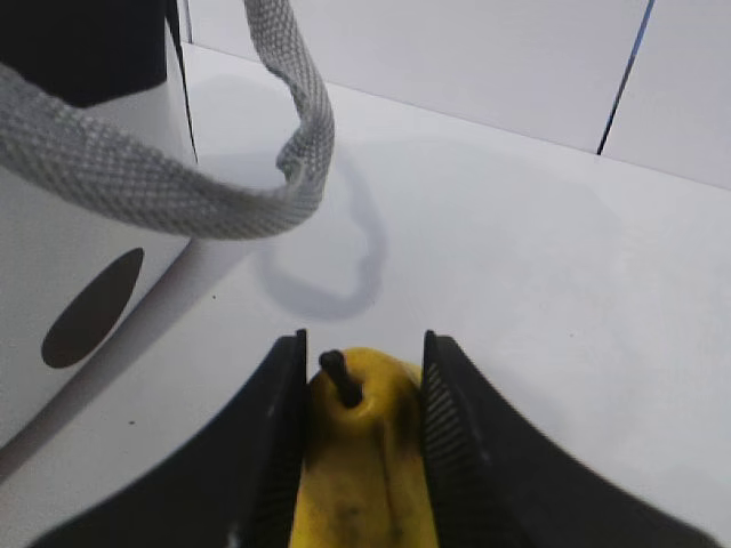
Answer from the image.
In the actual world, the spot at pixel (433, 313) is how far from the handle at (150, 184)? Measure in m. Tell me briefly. Straight line: 0.190 m.
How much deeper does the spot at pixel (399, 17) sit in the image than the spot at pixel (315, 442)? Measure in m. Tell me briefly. It's 0.343 m deeper.
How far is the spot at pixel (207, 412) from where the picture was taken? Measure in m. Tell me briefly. Approximately 0.223 m.
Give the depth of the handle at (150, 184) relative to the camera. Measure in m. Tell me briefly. The depth is 0.109 m.
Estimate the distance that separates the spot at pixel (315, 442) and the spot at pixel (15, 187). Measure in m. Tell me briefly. Around 0.114 m.
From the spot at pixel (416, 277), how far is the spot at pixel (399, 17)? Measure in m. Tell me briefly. Close to 0.255 m.
